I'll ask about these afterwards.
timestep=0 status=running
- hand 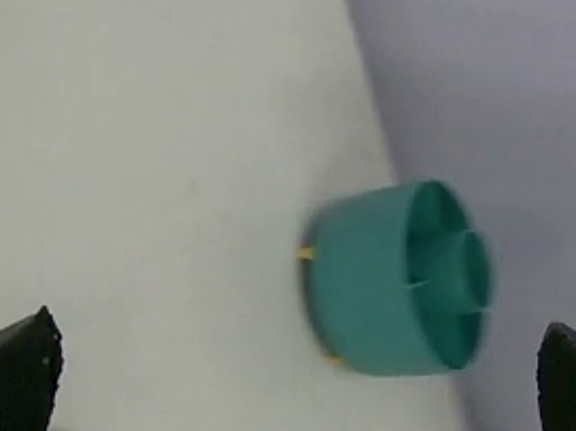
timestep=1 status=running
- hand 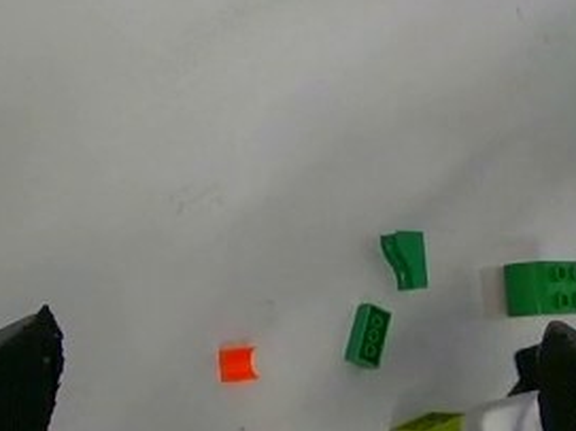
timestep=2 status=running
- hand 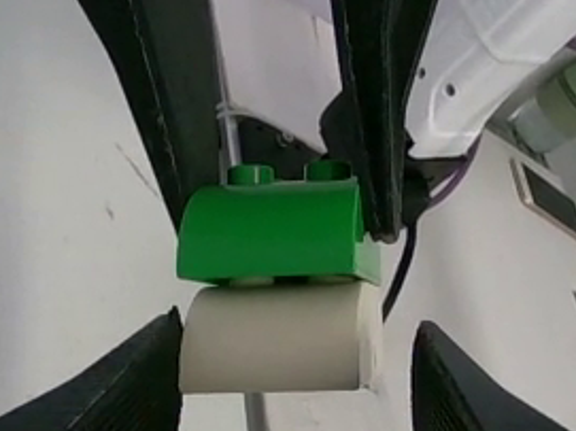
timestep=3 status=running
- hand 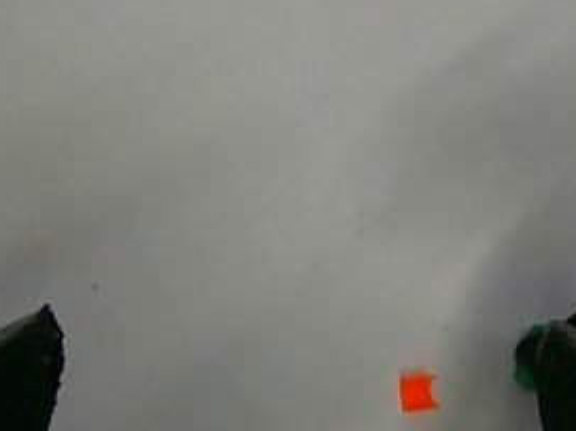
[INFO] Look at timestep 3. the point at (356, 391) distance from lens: 37.6 centimetres
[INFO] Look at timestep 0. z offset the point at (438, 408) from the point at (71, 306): 29.7 centimetres
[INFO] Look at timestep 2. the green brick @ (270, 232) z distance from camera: 14.6 centimetres
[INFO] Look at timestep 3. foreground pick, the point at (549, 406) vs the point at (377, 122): the point at (549, 406)
